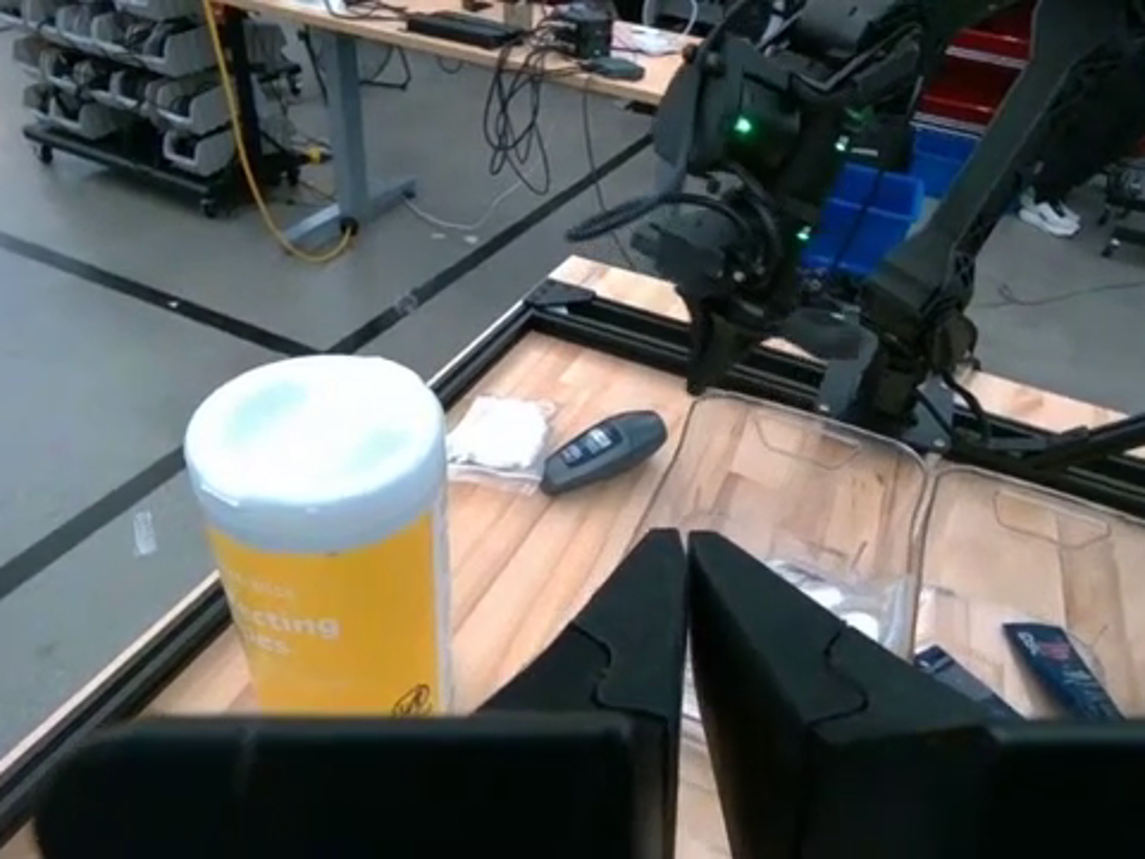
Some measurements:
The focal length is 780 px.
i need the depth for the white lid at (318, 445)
It's about 0.319 m away.

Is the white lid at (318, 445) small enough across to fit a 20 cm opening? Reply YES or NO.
YES

